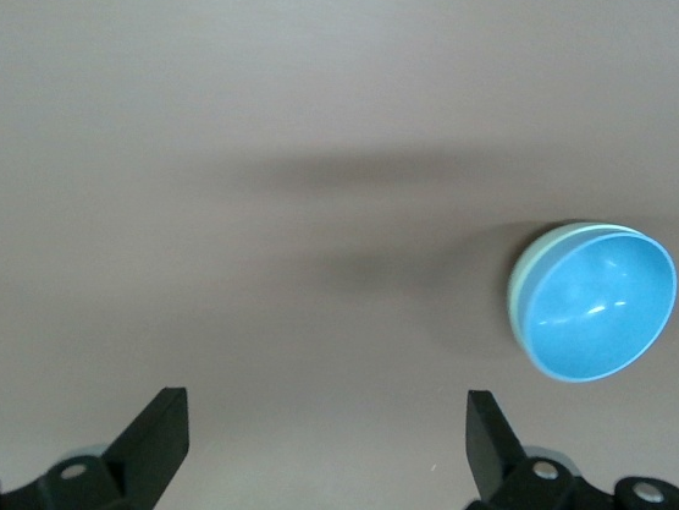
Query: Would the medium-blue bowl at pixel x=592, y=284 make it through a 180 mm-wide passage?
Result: Yep
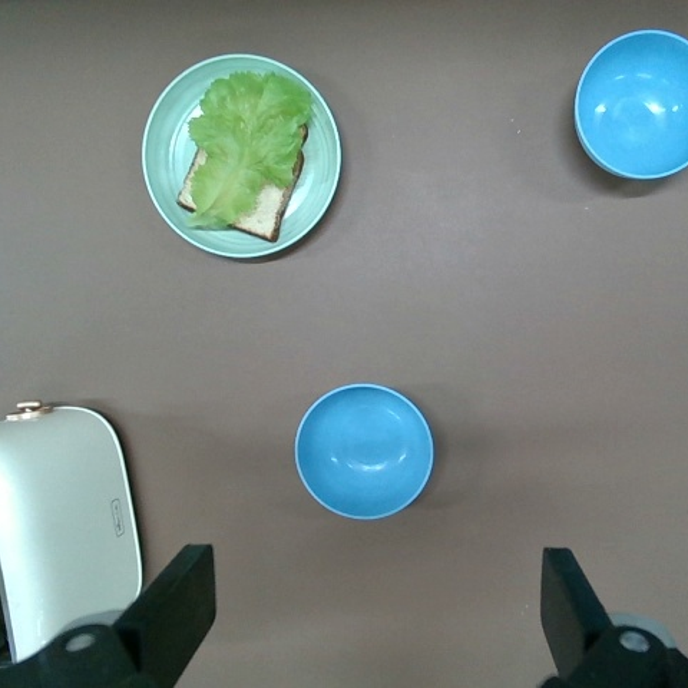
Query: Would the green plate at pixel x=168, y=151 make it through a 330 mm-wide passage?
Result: Yep
